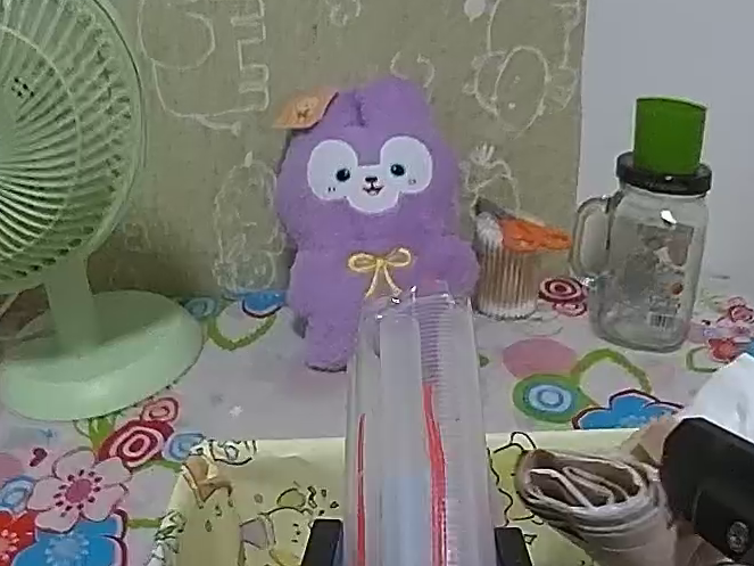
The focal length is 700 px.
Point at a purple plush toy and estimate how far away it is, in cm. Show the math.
Position in the image: (361, 185)
Edges: (292, 237), (453, 204)
Span in pixels = √((453 - 292)² + (237 - 204)²) = 164 px
Physical span ≈ 12.0 cm
Depth = focal length · physical span / span in pixels = 700 · 12.0 / 164 = 51.2 cm
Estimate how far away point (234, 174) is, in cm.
56.7
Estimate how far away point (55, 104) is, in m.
0.321
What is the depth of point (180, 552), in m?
0.236
